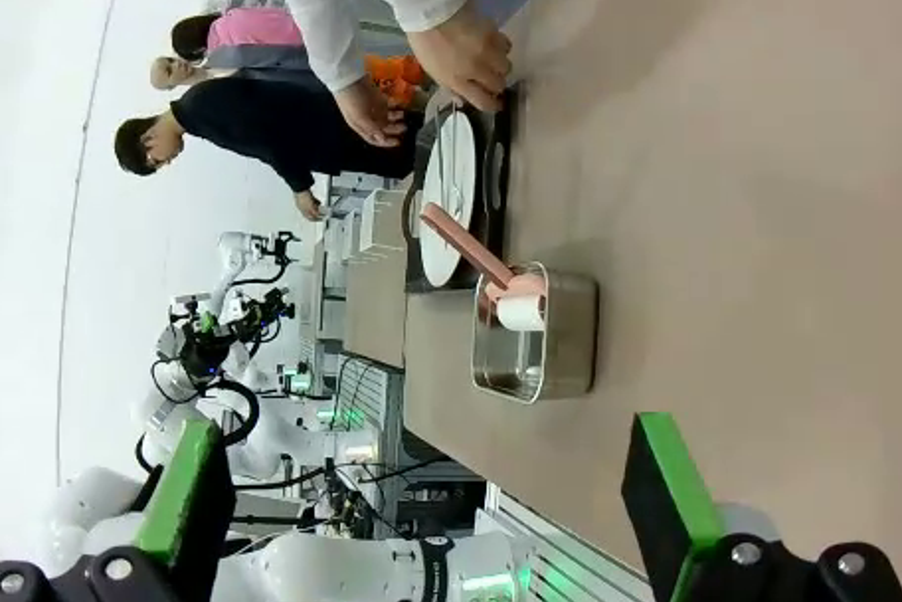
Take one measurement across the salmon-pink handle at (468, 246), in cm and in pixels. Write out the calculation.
True span ~ 10.6 cm
Endpoints: (423, 207), (508, 282)
Apparent span = sqrt((508 - 423)**2 + (282 - 207)**2) = 113 px
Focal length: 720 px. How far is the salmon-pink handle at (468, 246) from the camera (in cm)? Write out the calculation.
Distance = focal length * true span / apparent span = 720 * 10.6 / 113 = 67.5 cm
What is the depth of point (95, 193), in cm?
465.8
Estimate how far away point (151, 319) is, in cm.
467.9
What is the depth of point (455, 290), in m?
1.01
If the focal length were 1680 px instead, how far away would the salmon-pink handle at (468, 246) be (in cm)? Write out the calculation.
Distance = focal length * true span / apparent span = 1680 * 10.6 / 113 = 157.6 cm
